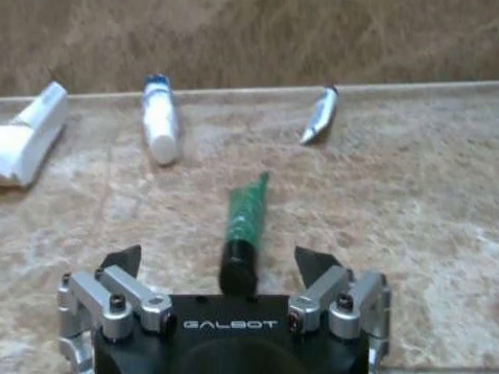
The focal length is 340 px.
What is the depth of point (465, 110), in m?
0.415
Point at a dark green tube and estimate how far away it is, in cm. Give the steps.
Position in the image: (247, 200)
Edge pixels: (227, 231), (260, 235)
Span in the image = sqrt((260 - 227)^2 + (235 - 231)^2) = 33 px
Actual span ≈ 2.3 cm
Distance from the camera = focal length * actual span / span in the image = 340 * 2.3 / 33 = 23.7 cm
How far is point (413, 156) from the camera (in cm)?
33.7
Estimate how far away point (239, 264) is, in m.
0.206
